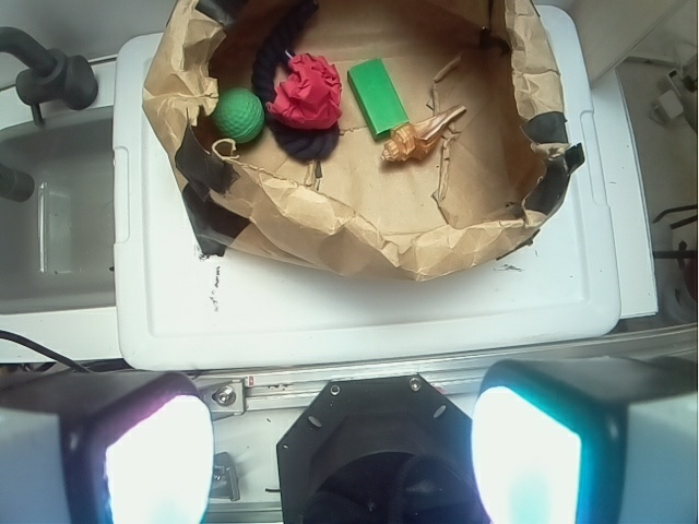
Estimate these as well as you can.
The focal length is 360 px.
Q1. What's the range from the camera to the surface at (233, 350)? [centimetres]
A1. about 28.9 cm

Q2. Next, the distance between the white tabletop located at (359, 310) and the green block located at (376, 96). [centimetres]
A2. about 17.2 cm

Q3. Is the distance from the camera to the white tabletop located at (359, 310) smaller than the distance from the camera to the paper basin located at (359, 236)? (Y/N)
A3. N

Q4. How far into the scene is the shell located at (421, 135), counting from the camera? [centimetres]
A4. about 27.3 cm

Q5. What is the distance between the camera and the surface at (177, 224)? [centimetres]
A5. about 29.9 cm

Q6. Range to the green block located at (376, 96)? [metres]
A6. about 0.285 m

